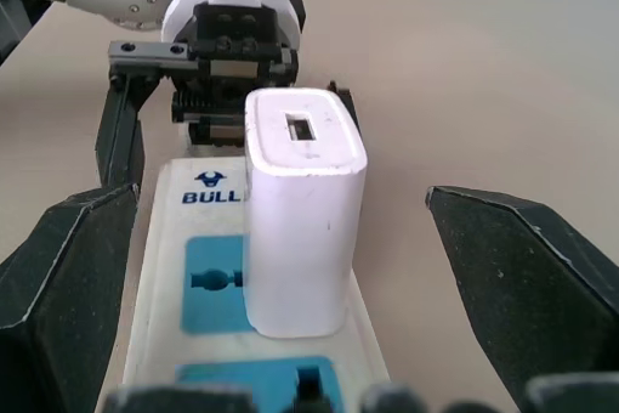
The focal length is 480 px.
Estimate the actual length of the white charger. Report lengths in centimetres. -> 6.5 cm.
What distance separates the white charger from the camera, in centimetres? -> 10.4 cm.
the white charger, width
Report lengths in centimetres. -> 2.5 cm.
